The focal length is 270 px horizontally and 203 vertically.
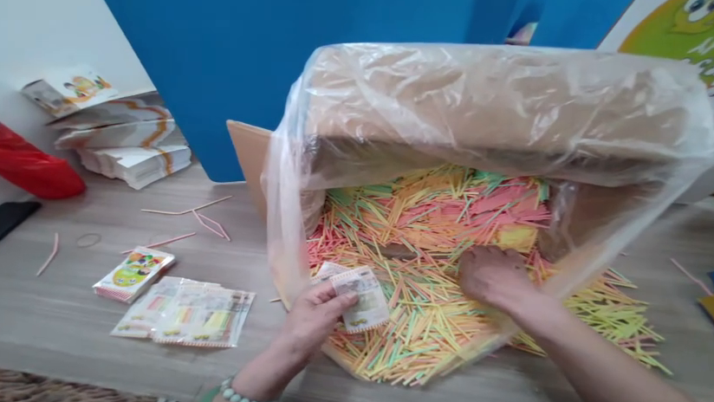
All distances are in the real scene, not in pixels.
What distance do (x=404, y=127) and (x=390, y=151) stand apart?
1.33 inches

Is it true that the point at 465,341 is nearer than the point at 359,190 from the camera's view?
Yes

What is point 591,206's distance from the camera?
0.379 m

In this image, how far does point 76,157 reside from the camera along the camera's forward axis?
0.663 m

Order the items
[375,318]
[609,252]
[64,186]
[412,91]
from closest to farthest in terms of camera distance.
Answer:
[412,91] < [375,318] < [609,252] < [64,186]

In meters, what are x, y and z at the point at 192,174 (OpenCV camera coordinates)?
(-0.420, -0.088, 0.689)

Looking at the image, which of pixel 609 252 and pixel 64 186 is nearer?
pixel 609 252

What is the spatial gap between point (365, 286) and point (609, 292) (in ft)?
1.409

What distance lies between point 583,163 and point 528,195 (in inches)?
7.91

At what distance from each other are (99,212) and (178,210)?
16.7cm

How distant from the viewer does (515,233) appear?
0.471 m

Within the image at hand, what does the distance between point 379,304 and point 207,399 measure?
21.3cm

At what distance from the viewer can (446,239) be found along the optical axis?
18.80 inches

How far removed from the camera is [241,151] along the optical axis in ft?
1.236

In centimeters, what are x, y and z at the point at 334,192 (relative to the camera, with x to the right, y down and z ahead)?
(-4.2, -1.9, 49.6)

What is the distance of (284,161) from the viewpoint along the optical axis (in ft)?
1.028

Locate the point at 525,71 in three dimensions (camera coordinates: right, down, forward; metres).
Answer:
(0.150, -0.151, 0.273)

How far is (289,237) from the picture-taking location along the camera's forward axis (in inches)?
13.27

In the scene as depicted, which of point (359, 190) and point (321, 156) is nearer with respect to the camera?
point (321, 156)

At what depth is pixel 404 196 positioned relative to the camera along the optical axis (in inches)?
19.69

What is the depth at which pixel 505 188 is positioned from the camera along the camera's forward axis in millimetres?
494

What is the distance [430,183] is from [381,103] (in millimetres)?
251

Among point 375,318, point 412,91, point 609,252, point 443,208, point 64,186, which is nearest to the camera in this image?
point 412,91
